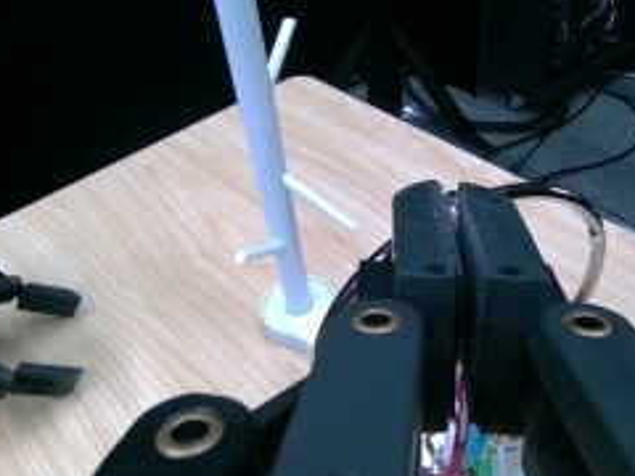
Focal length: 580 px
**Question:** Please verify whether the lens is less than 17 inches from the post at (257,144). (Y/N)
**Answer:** Y

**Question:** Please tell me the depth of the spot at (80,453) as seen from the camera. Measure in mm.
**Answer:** Somewhere near 405 millimetres.

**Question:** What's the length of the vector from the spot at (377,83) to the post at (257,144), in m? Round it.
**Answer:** Just about 1.41 metres.

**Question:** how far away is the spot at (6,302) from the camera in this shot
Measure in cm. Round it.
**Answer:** I'd say 52 centimetres.

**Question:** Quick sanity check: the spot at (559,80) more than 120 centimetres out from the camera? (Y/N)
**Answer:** Y

